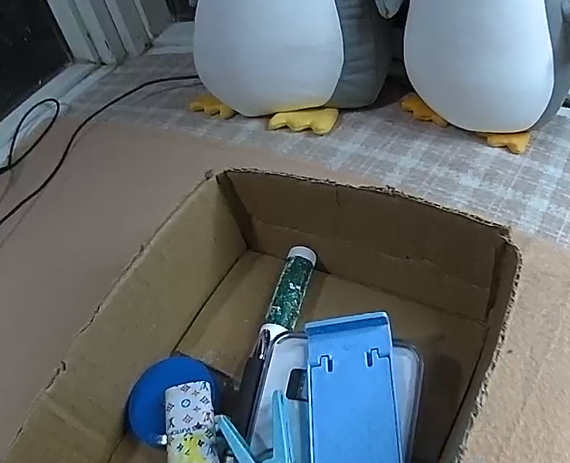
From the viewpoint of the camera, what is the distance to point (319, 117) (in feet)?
1.270

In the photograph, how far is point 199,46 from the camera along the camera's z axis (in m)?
0.408

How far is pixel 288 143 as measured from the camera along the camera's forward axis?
1.258ft

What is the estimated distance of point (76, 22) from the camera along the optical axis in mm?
590

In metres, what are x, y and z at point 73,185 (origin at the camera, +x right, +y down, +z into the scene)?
(-0.205, -0.054, 0.433)

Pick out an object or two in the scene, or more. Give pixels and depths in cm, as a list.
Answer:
- blue phone stand (354,405): 17.9 cm
- open cardboard box (494,345): 15.9 cm

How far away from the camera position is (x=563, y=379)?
0.647ft

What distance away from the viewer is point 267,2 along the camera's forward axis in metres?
0.337

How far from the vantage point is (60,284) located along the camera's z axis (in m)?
0.338

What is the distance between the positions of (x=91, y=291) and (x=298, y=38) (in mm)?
237

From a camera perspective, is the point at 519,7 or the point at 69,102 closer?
the point at 519,7

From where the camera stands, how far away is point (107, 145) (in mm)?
464

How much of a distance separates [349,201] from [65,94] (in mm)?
543

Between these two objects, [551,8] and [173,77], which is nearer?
[551,8]

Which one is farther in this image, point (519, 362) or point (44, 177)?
point (44, 177)

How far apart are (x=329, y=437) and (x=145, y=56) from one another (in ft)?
2.000

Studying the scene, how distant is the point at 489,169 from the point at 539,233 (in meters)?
0.067

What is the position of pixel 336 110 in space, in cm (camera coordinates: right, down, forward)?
(4.0, -10.3, 39.3)
